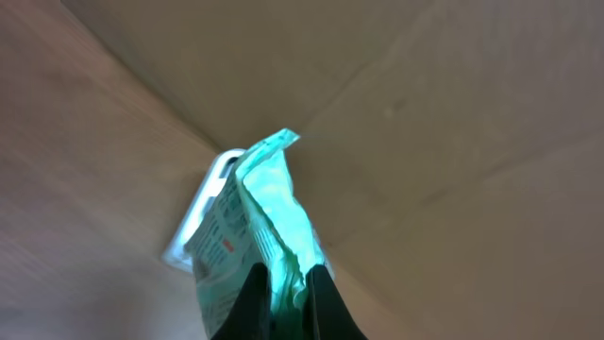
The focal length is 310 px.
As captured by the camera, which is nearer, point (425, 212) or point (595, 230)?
point (595, 230)

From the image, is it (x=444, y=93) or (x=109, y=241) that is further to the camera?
(x=109, y=241)

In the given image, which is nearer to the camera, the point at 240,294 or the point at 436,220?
the point at 240,294

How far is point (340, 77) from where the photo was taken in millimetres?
286

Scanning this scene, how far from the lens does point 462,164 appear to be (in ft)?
0.912

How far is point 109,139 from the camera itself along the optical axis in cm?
35.6

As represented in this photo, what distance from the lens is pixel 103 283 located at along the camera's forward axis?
0.959ft

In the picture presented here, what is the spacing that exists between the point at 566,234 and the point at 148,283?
399 millimetres

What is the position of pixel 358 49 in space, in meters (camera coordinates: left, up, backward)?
(-0.051, 0.102, -0.261)

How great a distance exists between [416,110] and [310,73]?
0.105 metres

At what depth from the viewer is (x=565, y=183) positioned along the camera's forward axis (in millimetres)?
244

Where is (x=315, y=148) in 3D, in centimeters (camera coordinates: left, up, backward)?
(-1.9, 2.3, -35.4)

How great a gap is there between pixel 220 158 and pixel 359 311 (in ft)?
0.923

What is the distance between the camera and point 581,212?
25.1 cm

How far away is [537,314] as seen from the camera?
342 millimetres

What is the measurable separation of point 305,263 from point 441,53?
213 mm

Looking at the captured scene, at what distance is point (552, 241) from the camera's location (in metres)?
0.280
